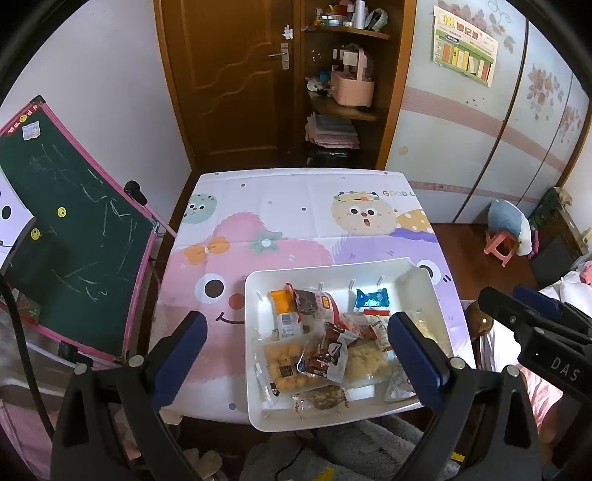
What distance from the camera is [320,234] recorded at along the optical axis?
50.5cm

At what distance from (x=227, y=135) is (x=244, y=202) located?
1.200 m

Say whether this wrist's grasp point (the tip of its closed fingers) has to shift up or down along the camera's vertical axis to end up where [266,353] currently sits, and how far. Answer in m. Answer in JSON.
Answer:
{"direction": "down", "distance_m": 0.112}

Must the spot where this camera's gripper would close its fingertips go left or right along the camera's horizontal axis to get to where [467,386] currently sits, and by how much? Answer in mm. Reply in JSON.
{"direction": "right", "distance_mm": 61}

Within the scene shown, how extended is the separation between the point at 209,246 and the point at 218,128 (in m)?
1.309

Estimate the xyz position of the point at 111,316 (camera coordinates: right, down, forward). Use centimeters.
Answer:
(-50.0, 18.0, 45.3)

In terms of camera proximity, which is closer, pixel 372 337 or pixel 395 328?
pixel 395 328

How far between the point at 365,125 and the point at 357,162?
0.805ft

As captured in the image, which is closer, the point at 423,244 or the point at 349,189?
the point at 423,244

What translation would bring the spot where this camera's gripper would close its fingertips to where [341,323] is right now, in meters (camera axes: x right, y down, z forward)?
(0.073, 0.078, 0.206)

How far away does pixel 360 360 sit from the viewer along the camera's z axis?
29.7 centimetres

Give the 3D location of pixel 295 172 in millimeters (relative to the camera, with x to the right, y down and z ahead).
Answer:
(2, -231, 643)

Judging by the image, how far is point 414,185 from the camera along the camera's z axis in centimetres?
113.7

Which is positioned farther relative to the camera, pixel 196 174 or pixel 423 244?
pixel 196 174

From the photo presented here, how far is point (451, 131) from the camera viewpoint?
2.698 feet

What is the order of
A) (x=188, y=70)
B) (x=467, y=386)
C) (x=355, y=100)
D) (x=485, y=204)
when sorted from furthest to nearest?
(x=485, y=204), (x=188, y=70), (x=355, y=100), (x=467, y=386)

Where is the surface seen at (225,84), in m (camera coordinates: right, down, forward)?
(-0.449, -1.081, 1.134)

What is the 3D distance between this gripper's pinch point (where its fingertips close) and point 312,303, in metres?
0.241

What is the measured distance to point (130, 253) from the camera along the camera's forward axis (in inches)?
22.39

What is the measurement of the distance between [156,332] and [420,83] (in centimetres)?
121.0

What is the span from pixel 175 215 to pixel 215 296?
1.212m

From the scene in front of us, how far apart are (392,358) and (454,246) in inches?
55.21

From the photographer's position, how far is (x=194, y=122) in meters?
1.332

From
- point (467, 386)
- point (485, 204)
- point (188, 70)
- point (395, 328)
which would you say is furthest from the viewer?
point (485, 204)

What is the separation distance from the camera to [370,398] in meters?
0.304

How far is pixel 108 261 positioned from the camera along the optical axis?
1.592 feet

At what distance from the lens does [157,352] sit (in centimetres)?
7.3
